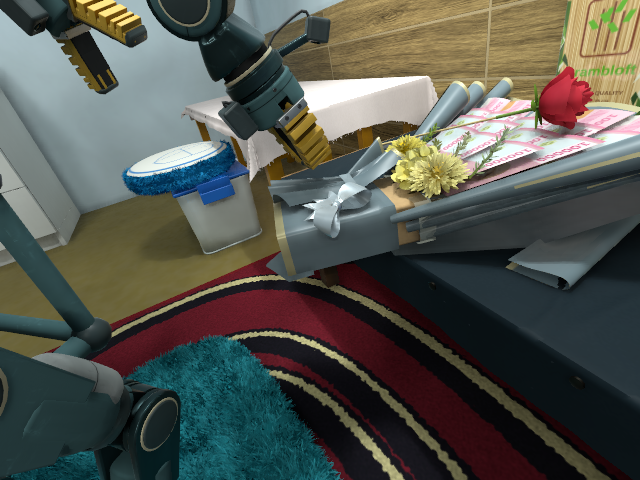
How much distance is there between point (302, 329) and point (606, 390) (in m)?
0.557

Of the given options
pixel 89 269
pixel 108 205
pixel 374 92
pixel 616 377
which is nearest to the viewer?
pixel 616 377

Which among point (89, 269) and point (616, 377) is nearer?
point (616, 377)

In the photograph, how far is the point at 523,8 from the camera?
0.620 m

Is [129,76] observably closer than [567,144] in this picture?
No

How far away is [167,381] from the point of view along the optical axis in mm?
596

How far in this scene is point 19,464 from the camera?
20.5 cm

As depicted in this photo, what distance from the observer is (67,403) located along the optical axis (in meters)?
0.230

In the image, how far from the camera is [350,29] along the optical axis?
1092 millimetres

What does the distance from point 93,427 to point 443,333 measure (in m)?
0.565

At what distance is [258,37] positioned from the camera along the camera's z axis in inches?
12.35

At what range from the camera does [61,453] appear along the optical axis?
0.237 metres

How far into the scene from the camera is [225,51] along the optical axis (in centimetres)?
30.4

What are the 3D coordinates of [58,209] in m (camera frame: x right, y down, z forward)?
(-1.208, -0.141, 1.492)

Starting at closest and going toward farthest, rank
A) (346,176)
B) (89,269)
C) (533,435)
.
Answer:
(346,176) → (533,435) → (89,269)

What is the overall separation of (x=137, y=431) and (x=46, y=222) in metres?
1.447

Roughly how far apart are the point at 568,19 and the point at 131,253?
1.377 metres

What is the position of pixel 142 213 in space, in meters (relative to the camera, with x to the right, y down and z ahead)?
(-0.870, -0.130, 1.583)

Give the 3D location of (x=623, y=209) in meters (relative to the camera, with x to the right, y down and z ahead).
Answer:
(0.299, -0.030, 0.318)

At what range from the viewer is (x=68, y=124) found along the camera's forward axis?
159.6 cm

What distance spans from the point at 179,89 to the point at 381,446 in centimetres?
190.1

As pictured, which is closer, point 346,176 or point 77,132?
point 346,176

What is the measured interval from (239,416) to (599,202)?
56.2 cm
